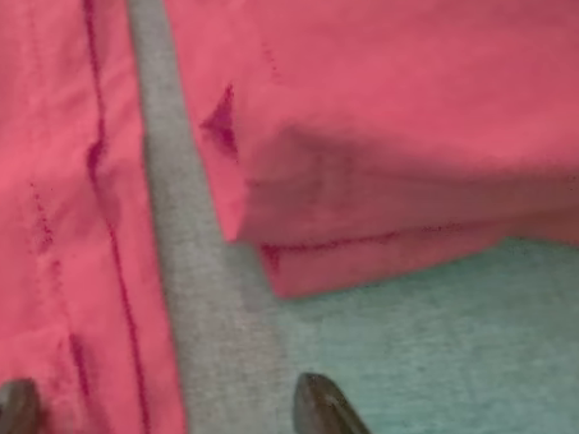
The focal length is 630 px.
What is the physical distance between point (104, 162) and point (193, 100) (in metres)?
0.022

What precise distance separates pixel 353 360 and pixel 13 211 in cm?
7.2

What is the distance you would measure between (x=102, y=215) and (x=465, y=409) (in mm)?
74

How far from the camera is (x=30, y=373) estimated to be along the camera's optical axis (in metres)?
0.100

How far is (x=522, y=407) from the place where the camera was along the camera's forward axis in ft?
0.353

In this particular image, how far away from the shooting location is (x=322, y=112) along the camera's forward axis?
0.103m

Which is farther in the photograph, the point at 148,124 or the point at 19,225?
the point at 148,124

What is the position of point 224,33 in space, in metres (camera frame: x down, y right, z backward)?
(-0.038, -0.014, -0.142)

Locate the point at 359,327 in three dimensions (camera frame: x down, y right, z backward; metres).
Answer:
(0.020, 0.012, -0.115)

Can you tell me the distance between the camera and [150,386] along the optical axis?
0.104 metres

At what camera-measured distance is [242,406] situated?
4.18 inches

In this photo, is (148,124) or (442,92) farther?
(148,124)

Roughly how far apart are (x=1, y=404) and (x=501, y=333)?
0.084 meters

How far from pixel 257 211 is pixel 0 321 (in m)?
0.052

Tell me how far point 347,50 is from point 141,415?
76 mm

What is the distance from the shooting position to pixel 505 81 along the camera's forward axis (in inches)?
4.53

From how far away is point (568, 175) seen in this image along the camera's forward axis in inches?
4.05

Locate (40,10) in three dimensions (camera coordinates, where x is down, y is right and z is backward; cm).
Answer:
(-4.9, -5.9, -15.1)

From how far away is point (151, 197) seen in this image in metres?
0.132

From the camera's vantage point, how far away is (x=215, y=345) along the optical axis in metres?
0.113
